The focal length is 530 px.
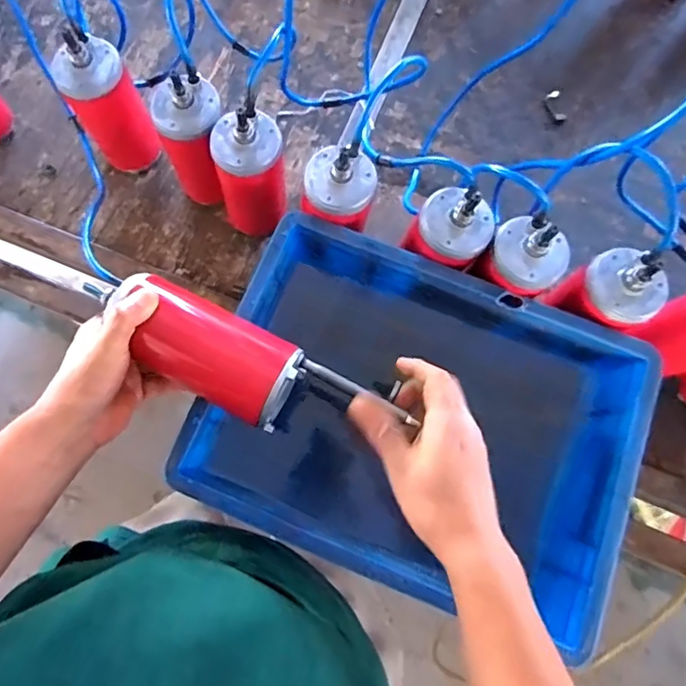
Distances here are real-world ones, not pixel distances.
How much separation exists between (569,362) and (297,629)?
0.388 meters

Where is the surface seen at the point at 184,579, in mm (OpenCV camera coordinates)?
(-110, 159, 367)

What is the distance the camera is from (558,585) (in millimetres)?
531

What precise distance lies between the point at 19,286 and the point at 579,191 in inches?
29.23

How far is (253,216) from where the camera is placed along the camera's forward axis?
0.611 meters

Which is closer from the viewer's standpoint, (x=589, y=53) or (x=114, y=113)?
(x=114, y=113)

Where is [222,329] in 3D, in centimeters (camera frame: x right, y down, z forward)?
(-11.8, -1.5, 50.6)

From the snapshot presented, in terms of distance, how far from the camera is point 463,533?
39.5cm

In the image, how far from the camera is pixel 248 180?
544 millimetres

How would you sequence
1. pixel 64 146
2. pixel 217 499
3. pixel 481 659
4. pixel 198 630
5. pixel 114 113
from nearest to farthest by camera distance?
pixel 198 630 → pixel 481 659 → pixel 217 499 → pixel 114 113 → pixel 64 146

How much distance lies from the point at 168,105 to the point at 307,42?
30.6 cm

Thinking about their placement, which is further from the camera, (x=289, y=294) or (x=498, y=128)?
(x=498, y=128)

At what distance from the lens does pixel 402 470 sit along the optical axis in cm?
41.3

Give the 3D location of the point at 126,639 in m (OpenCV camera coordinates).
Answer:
(-0.119, 0.160, 0.294)

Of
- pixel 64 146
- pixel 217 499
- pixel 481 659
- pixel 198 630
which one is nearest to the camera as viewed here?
pixel 198 630

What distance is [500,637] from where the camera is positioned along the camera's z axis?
0.369 m

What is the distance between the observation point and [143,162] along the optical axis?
2.203ft

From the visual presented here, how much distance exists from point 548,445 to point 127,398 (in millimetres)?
450

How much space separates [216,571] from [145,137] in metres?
0.534

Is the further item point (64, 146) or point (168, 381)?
point (64, 146)

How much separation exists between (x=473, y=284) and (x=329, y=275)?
0.529 feet

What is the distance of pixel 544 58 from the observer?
2.391 feet

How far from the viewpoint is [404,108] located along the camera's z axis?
0.719 meters
